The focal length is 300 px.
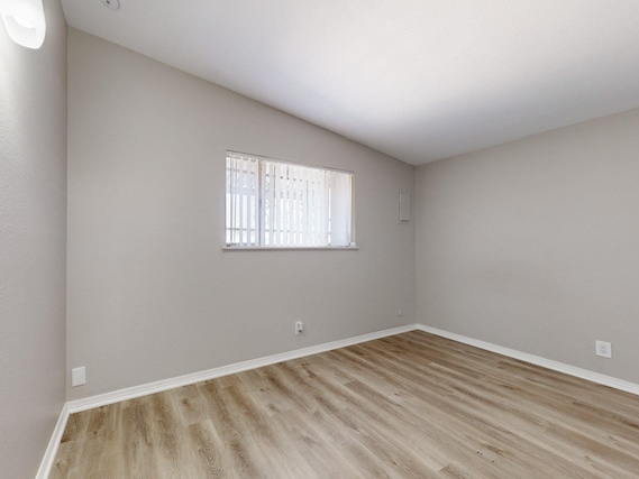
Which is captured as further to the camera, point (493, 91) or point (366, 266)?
point (366, 266)

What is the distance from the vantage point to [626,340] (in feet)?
7.98

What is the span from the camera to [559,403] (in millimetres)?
2216

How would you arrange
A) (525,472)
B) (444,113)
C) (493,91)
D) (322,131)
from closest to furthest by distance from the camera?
(525,472) → (493,91) → (444,113) → (322,131)

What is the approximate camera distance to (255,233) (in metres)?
3.01

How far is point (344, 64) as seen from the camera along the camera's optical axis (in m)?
2.25

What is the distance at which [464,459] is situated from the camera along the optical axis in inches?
64.9

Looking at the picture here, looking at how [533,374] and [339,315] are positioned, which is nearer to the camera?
[533,374]

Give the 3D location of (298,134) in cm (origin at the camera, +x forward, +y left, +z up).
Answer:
(322, 23, 113)

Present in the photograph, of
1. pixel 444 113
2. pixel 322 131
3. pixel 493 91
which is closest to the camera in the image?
pixel 493 91

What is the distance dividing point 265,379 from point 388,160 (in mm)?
2985

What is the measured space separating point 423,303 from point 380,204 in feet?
4.96

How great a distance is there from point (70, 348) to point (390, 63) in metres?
3.07

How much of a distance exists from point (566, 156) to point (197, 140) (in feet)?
11.1

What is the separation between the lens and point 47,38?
161 cm

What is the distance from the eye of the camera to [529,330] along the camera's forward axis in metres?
3.04

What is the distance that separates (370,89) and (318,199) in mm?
1321

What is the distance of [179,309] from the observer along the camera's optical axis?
8.39 feet

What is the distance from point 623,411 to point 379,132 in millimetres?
3086

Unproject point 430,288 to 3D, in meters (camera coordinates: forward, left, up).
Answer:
(4.05, -1.51, -0.67)

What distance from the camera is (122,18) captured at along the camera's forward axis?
6.76ft

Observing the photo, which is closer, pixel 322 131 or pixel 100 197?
pixel 100 197

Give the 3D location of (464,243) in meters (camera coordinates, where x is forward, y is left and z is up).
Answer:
(3.66, -1.78, -0.05)
